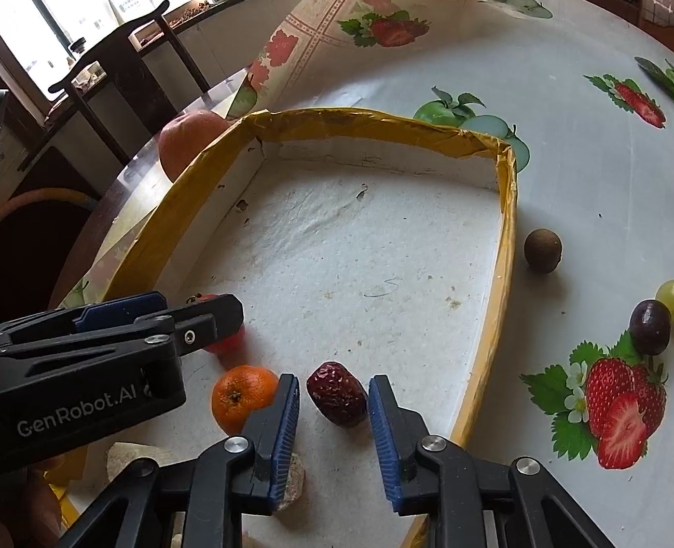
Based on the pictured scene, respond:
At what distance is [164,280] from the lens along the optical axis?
0.184 m

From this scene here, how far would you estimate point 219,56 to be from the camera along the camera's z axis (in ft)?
2.988

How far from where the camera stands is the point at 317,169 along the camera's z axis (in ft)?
0.711

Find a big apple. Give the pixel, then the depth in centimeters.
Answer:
(188,141), 22.0 centimeters

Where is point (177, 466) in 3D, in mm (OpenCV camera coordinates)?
(-42, 49, 65)

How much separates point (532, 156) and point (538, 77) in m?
0.099

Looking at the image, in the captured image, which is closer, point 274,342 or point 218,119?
point 274,342

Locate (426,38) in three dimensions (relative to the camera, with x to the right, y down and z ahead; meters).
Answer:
(0.089, -0.237, 0.246)

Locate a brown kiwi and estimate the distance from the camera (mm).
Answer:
[542, 250], 133 mm

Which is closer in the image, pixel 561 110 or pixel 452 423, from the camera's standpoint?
pixel 452 423

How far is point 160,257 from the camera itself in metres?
0.179

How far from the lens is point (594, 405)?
104mm

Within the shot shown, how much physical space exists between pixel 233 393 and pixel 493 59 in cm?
31.9

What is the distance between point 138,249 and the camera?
0.163 m

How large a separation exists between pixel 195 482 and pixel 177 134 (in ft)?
0.812

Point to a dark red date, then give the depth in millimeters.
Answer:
(337,401), 121 millimeters

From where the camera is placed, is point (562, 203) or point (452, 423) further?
point (562, 203)

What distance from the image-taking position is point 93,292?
0.689 feet

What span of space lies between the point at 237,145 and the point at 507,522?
0.245m

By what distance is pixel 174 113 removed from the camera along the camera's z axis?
0.871m
